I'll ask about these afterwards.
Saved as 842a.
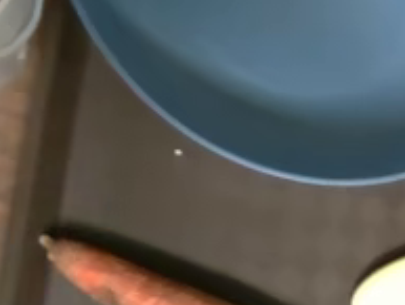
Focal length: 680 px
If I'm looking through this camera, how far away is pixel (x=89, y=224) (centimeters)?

Maybe 28.4 centimeters.

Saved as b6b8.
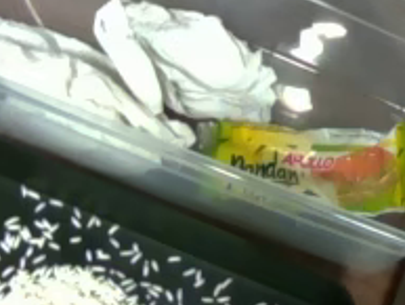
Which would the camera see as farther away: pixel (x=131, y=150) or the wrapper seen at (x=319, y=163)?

It's the wrapper seen at (x=319, y=163).

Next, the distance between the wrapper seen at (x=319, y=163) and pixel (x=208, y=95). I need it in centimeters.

It comes to 7.5 centimeters.

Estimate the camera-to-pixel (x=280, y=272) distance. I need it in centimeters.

Roughly 38.1 centimeters from the viewpoint.

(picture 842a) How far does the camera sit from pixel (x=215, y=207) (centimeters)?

It's 29.2 centimeters away.

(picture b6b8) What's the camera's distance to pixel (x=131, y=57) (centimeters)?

Looks like 39.7 centimeters.

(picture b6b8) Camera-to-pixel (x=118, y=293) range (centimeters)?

It's 38.5 centimeters away.

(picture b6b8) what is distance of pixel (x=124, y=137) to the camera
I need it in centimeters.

Looks like 32.3 centimeters.

